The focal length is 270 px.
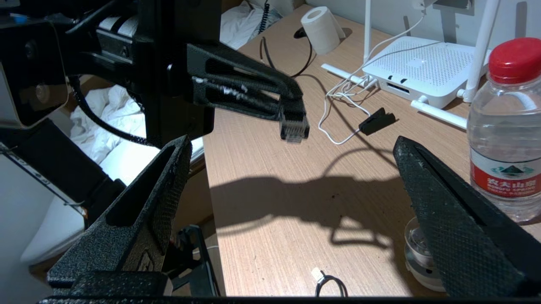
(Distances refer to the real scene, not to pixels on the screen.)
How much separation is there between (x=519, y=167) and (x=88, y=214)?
0.580 metres

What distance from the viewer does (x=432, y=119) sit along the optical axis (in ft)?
1.477

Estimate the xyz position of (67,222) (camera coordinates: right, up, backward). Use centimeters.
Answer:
(-97.8, -33.4, -128.6)

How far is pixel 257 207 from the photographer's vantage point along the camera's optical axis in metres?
0.526

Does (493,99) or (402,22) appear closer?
(493,99)

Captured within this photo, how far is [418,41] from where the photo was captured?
555 millimetres

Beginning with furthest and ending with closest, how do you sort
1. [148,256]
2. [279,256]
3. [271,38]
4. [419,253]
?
[271,38] → [279,256] → [419,253] → [148,256]

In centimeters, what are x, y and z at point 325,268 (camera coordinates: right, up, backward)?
(7.5, -16.2, -37.8)

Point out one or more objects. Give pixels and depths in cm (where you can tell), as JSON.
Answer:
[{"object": "table", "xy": [270, 220], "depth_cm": 48.9}, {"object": "water bottle", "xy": [505, 139]}, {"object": "router", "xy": [418, 69], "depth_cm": 50.6}, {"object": "ethernet cable", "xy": [294, 127]}]

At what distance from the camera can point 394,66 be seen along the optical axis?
54.6 cm

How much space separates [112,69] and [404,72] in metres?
0.504

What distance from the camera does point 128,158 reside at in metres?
1.351

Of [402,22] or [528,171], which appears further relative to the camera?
[402,22]

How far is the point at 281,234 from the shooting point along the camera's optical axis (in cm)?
45.5

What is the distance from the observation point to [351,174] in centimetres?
46.2

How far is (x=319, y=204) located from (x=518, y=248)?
15.69 inches

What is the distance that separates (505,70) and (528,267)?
0.209 m

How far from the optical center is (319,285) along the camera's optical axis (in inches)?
14.41
